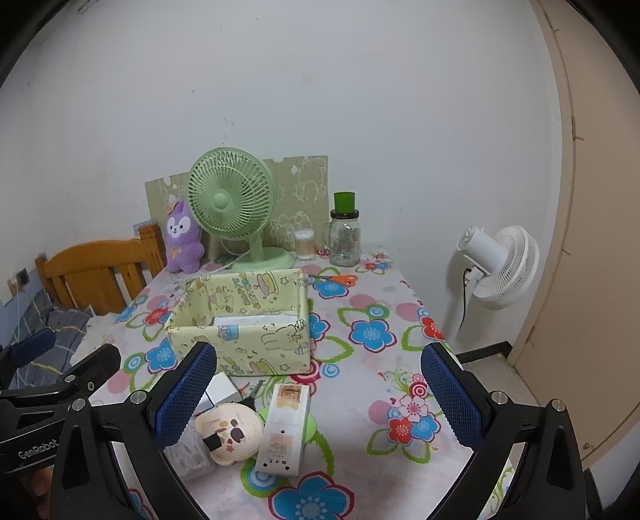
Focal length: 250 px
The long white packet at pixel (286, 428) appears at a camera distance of 23 cm.
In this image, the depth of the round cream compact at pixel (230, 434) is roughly 22 cm.
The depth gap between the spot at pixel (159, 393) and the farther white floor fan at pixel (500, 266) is 54 cm.
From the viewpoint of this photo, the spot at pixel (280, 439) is 22 cm away.
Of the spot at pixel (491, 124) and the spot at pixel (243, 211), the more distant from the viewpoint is the spot at pixel (491, 124).
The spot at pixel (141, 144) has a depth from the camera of 56 cm.
